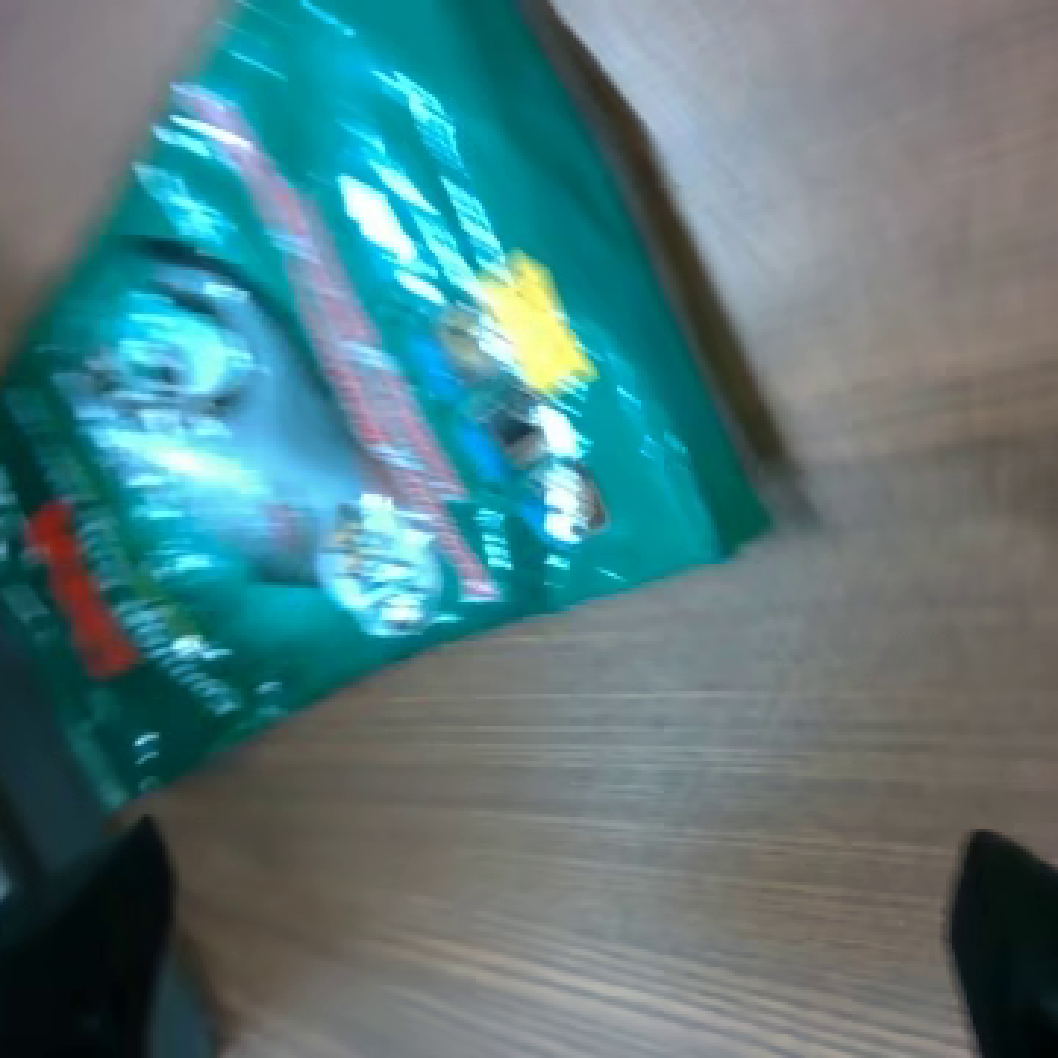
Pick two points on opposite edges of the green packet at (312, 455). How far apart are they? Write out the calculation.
Actual size ≈ 12.3 cm
Edge pixels: (167, 107), (397, 657)
Size in the image = sqrt((397 - 167)^2 + (657 - 107)^2) = 596 px
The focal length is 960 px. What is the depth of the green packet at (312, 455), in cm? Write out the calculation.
Distance = focal length * actual size / size in the image = 960 * 12.3 / 596 = 19.8 cm
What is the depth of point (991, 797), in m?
0.17
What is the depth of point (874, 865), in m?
0.19
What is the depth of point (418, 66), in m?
0.15
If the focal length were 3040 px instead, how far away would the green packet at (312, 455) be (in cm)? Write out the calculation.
Distance = focal length * actual size / size in the image = 3040 * 12.3 / 596 = 62.7 cm
